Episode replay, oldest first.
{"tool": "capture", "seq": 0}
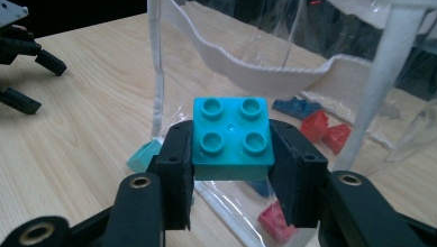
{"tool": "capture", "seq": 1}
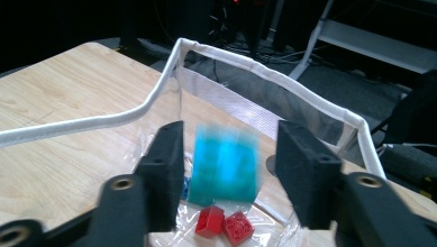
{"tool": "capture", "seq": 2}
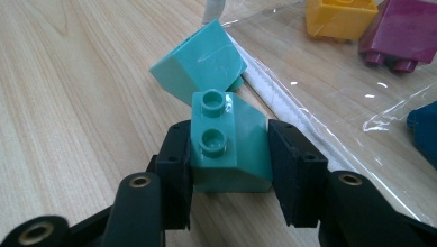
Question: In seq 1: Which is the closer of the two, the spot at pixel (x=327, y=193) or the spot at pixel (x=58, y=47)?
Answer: The spot at pixel (x=327, y=193).

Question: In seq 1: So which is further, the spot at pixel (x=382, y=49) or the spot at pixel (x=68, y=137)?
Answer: The spot at pixel (x=382, y=49).

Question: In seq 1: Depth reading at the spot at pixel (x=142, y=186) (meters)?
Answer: 0.065 m.

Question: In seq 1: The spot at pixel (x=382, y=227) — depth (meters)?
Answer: 0.052 m.

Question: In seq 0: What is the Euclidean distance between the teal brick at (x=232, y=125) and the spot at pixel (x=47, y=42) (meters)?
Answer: 0.512 m.

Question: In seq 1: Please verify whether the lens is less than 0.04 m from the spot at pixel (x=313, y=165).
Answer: Nope.

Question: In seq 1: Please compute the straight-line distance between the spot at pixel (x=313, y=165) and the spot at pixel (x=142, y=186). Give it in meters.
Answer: 0.049 m.

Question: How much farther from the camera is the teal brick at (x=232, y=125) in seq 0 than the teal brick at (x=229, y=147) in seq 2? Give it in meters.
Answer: 0.029 m.

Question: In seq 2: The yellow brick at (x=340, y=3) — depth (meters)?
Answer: 0.140 m.

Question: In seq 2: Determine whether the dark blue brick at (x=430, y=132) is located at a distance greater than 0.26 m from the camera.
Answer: Nope.

